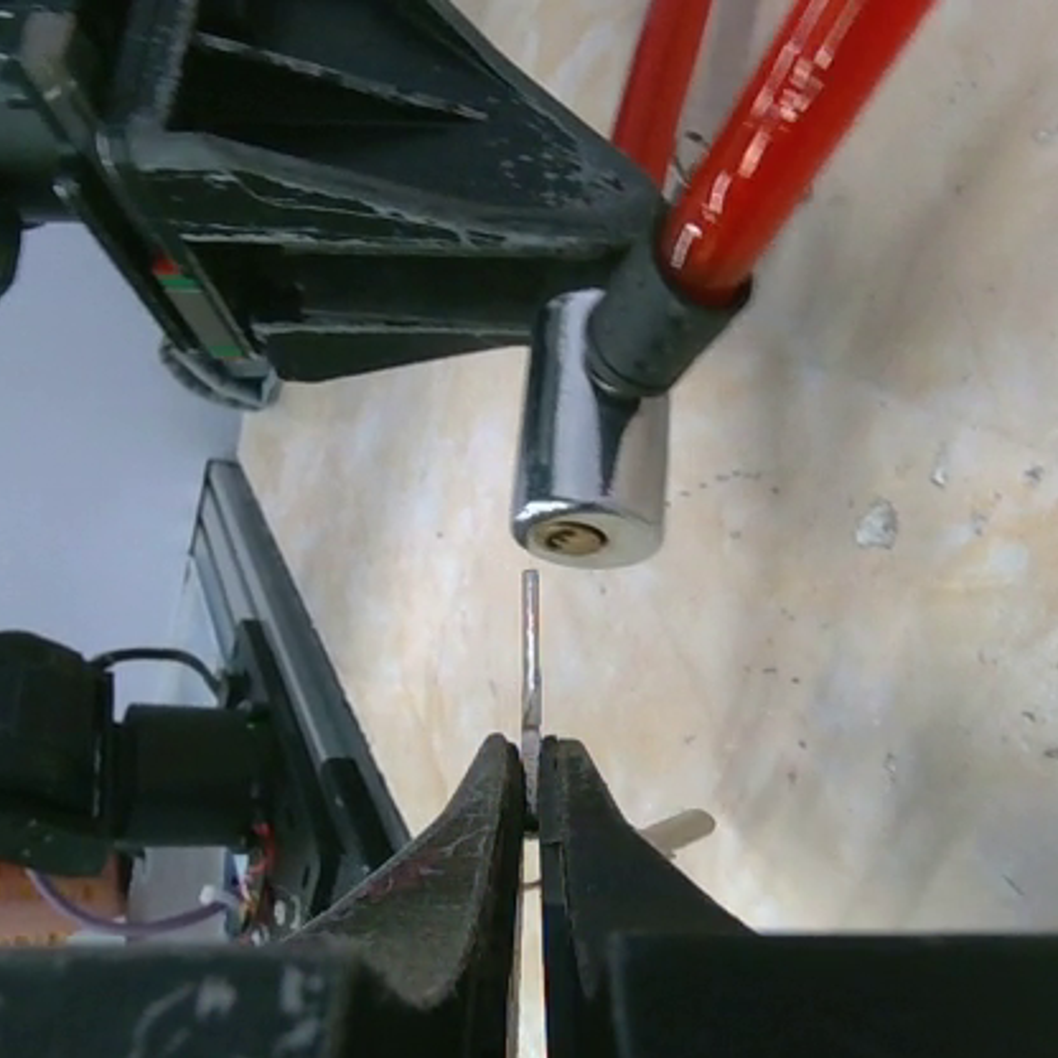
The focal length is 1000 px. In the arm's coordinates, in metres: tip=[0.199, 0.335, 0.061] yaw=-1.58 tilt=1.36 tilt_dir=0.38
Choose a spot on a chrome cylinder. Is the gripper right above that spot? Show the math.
Chrome cylinder: pixel (588, 481)
Spot straight below the gripper: (801, 772)
Offset right in the picture: about 0.012 m (measured in the arm's xy plane; from this camera angle, the point appears left of the landing spot)
Offset up in the picture: about 0.039 m
Picture right, in the arm's axes = (cos(yaw), sin(yaw)) = (cos(-1.58), sin(-1.58)) = (-0.009, -1.000)
Picture up, in the arm's axes = (-sin(yaw), cos(yaw)) = (1.000, -0.009)
Move = offset right * picture right + offset up * picture up = 0.012 * (-0.009, -1.000) + 0.039 * (1.000, -0.009) = (0.039, -0.012) m
Goal = tip + move = (0.199, 0.335) + (0.039, -0.012) = (0.238, 0.323) m
Length of the move = sqrt(0.039^2 + (-0.012)^2) = 0.041 m
Lined up (within 0.02 m)? 0.041 >= 0.02, so no
